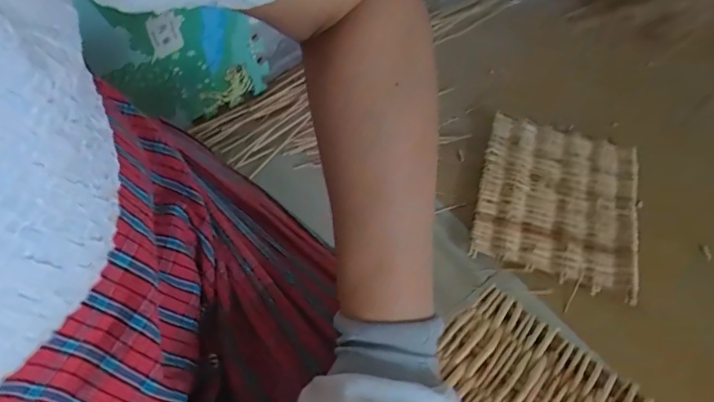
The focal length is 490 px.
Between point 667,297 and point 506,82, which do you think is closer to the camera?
point 667,297

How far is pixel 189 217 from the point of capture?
337mm

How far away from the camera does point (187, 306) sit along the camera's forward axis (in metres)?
0.315

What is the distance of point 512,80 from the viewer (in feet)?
3.106

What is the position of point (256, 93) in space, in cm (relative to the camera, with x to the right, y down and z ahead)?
(-21.0, -22.3, 102.1)

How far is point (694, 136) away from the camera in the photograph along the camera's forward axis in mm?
1191

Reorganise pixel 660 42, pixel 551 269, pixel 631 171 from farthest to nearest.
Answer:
pixel 660 42, pixel 631 171, pixel 551 269

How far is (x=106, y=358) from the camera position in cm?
26.6

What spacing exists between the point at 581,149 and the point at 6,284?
923mm

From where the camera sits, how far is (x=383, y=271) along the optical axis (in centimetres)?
28.5

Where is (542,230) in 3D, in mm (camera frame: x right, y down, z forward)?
(315, 49, 836)

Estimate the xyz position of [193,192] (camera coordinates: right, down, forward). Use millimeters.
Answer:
(-115, -6, 346)

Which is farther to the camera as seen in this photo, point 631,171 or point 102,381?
point 631,171

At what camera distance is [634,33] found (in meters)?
1.071

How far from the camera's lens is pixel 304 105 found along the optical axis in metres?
1.006

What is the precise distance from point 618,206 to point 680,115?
0.490m

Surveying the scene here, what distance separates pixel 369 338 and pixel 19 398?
7.00 inches

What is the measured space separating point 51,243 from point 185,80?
2.480 feet

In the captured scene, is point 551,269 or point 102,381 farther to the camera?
point 551,269

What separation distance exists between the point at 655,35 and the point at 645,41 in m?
0.026

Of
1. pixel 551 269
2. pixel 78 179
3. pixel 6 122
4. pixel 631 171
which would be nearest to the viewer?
pixel 6 122

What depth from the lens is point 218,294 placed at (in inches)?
12.96

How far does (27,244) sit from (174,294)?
148 mm
